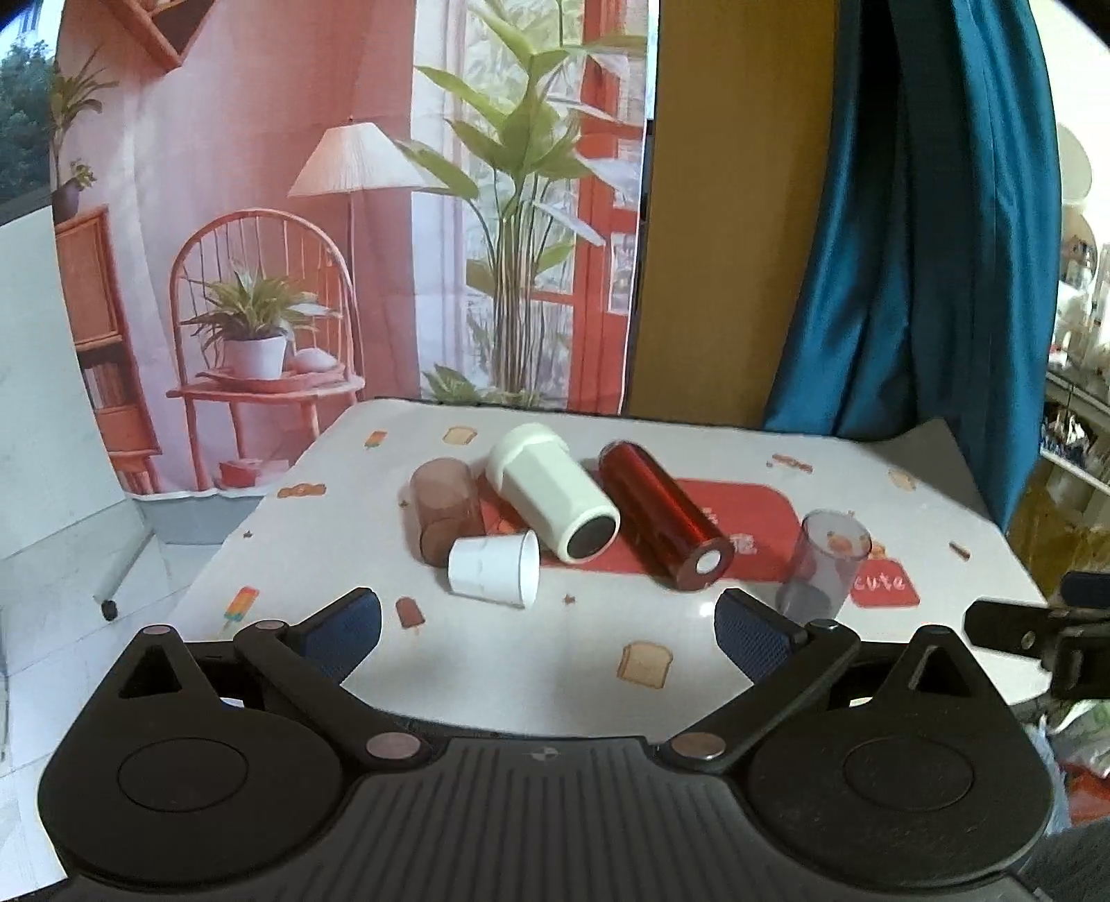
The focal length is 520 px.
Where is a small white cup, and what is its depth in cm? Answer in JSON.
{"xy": [491, 568], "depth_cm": 41.5}
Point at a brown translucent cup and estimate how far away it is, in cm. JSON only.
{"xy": [445, 490], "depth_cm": 48.0}
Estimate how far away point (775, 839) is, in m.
0.041
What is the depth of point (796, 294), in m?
0.663
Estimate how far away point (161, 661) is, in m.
0.073
